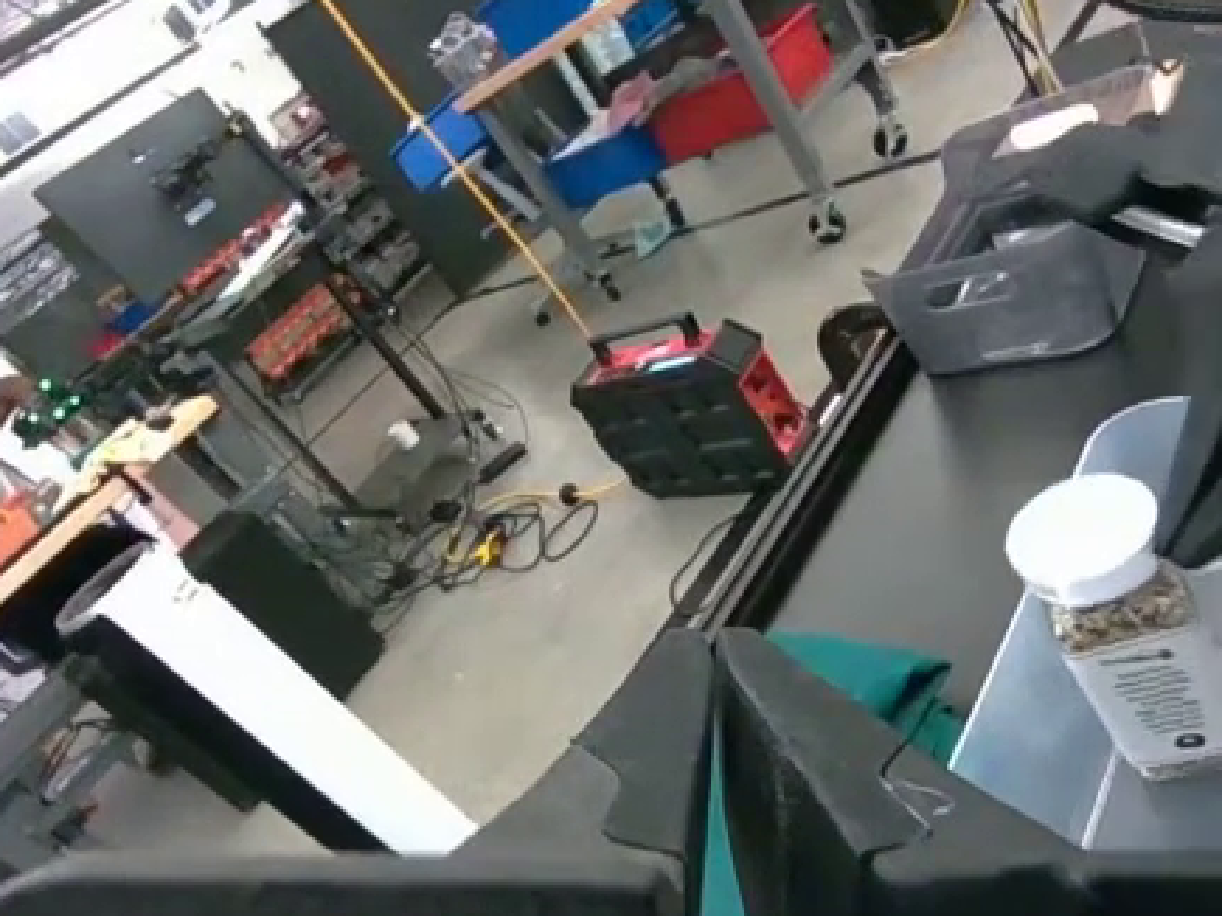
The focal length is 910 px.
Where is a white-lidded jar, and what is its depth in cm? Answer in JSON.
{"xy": [1161, 678], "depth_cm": 28.6}
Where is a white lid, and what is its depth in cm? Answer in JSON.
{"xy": [1080, 529], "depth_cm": 28.0}
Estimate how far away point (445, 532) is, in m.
3.210
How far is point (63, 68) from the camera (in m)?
4.332
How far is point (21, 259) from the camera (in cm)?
343.3
